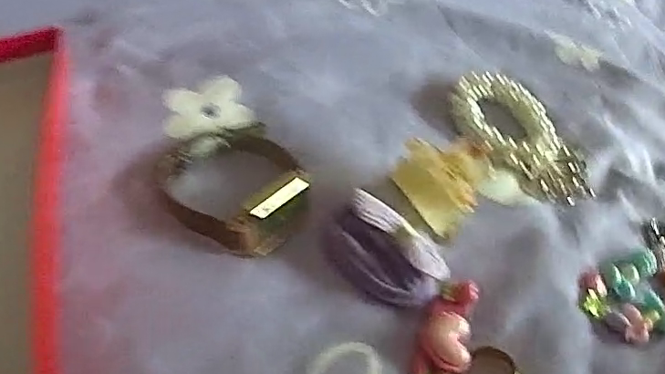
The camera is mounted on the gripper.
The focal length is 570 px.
Give an estimate of the overall length of the purple bow.
a: 248 mm
b: 541 mm
c: 113 mm
d: 52 mm
Answer:
d: 52 mm
Nearer to camera: the pearl scrunchie, or the yellow clip?
a: the yellow clip
b: the pearl scrunchie
Answer:
a: the yellow clip
Please work out how wide the purple bow is.
a: 47 mm
b: 33 mm
Answer:
b: 33 mm
what depth is the purple bow at
a: 213 mm
b: 391 mm
Answer:
a: 213 mm
Could you work out the distance between the pearl scrunchie seen at (506,117) and the purple bow seen at (379,250)?
a: 216 mm
b: 128 mm
Answer:
b: 128 mm
